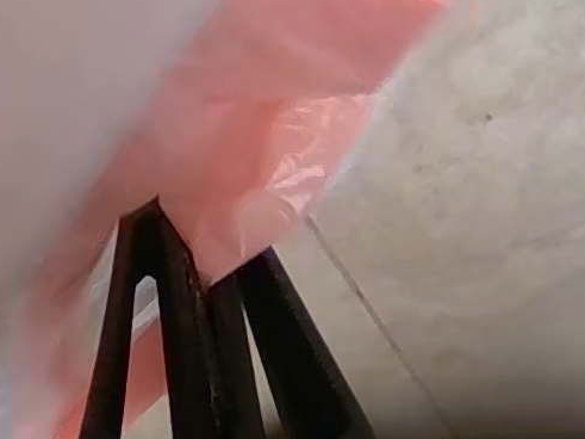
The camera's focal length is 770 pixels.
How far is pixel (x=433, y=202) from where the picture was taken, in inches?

It's about 18.2 in away.

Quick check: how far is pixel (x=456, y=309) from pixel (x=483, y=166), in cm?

Close to 10.8 cm.

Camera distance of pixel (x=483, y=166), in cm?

It's roughly 45.4 cm from the lens.

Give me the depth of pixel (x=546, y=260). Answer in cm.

Somewhere near 50.8 cm.

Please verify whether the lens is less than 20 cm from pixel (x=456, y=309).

no

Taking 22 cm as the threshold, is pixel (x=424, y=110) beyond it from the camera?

yes

